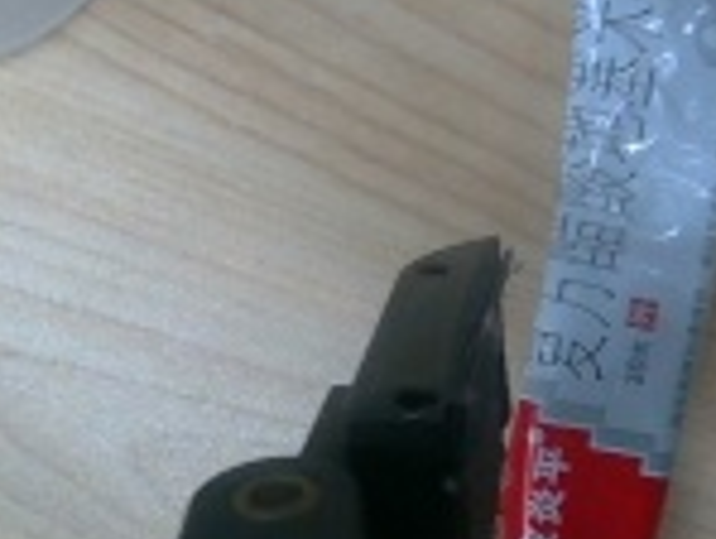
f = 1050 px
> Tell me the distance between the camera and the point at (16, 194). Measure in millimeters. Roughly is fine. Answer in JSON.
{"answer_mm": 153}
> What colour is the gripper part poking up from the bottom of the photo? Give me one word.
Black
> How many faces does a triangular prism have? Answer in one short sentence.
A triangular prism has five faces.
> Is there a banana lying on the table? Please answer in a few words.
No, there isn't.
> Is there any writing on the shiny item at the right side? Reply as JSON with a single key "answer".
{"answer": "yes"}
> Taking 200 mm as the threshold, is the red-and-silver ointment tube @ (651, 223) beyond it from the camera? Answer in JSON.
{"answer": false}
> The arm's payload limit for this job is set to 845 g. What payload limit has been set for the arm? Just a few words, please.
845 g
